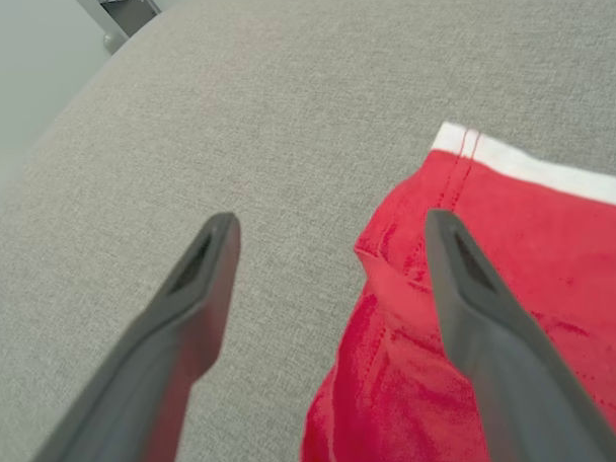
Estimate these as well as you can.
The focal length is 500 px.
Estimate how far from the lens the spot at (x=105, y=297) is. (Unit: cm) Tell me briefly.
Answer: Roughly 34.1 centimeters from the viewpoint.
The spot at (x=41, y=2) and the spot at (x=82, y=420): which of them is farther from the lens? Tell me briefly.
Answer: Looks like the spot at (x=41, y=2).
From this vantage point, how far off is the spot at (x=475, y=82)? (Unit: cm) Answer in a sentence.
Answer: I'd estimate 28.7 centimeters.
